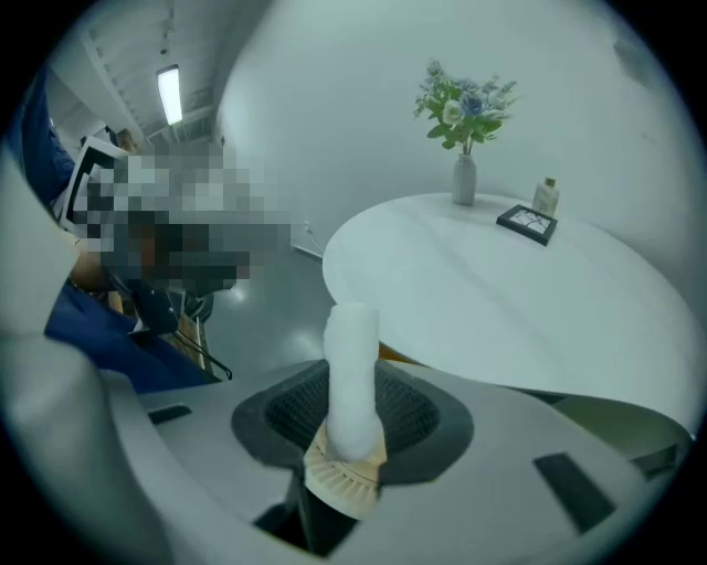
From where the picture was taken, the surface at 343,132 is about 64.1cm away.
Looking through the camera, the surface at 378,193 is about 74.3cm away.
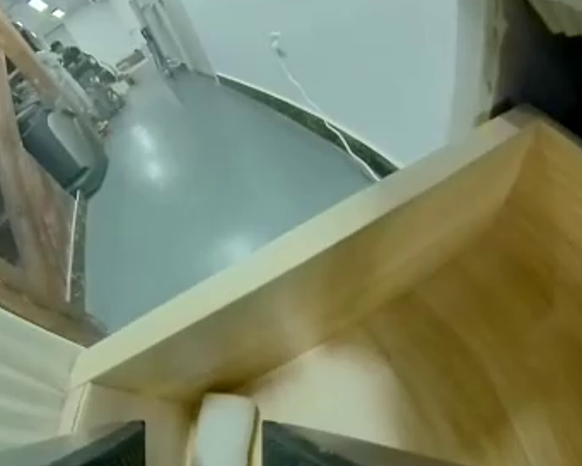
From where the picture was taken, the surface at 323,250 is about 9.3cm away.
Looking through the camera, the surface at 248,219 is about 105.7cm away.
